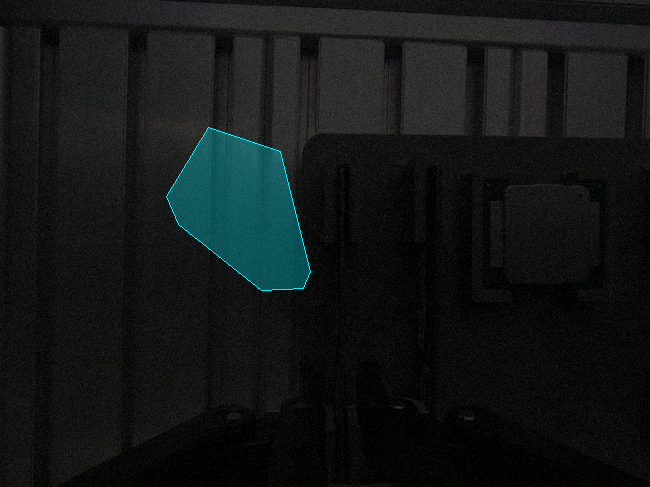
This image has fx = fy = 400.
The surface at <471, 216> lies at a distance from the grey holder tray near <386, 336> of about 2.6 inches.
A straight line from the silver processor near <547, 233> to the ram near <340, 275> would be 3.6 inches long.
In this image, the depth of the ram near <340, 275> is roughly 6.3 inches.
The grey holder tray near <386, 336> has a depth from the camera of 7.2 inches.
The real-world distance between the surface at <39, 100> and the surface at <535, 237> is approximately 9.1 inches.
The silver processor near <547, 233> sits 6.7 inches from the camera.
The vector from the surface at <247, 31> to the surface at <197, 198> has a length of 3.2 inches.
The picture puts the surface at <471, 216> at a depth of 6.9 inches.
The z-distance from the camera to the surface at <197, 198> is 7.3 inches.
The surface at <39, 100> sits 7.2 inches from the camera.
